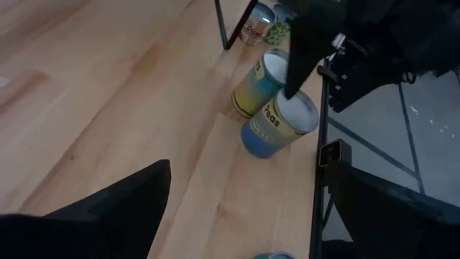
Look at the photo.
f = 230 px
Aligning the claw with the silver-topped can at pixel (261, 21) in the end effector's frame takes 4.4cm right and 10.2cm up.
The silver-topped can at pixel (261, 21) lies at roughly 43.5cm from the camera.
